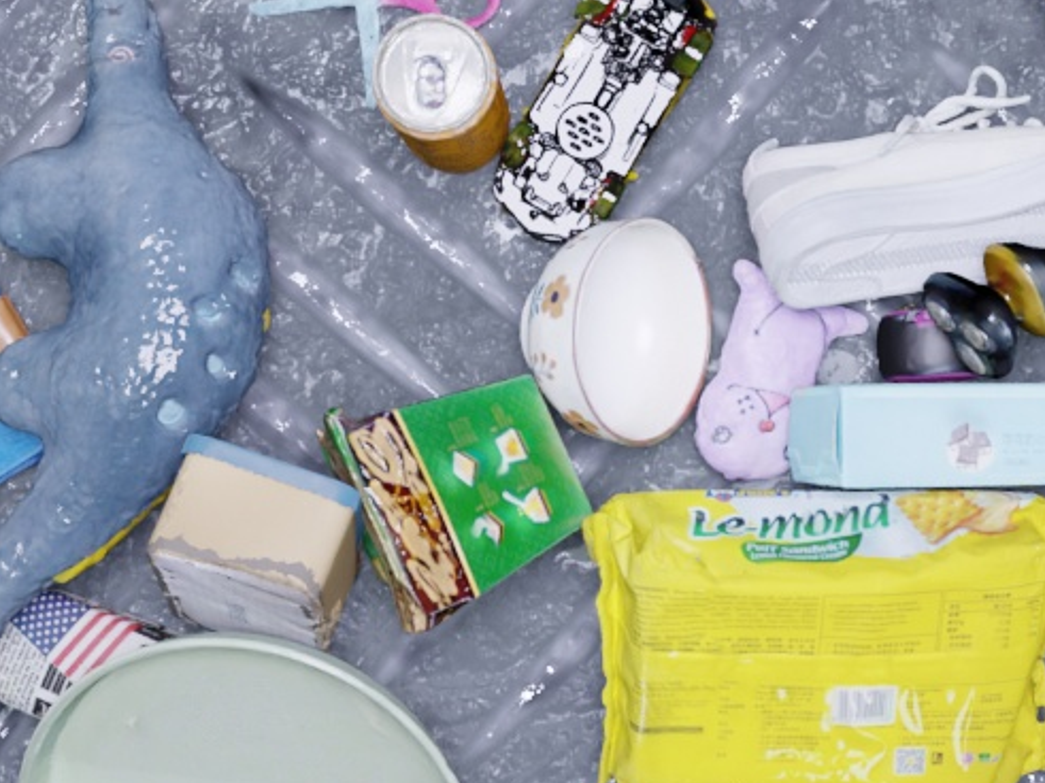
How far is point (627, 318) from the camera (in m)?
0.951
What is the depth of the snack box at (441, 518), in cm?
97.5
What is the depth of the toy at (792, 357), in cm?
100.6
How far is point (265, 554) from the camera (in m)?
0.897
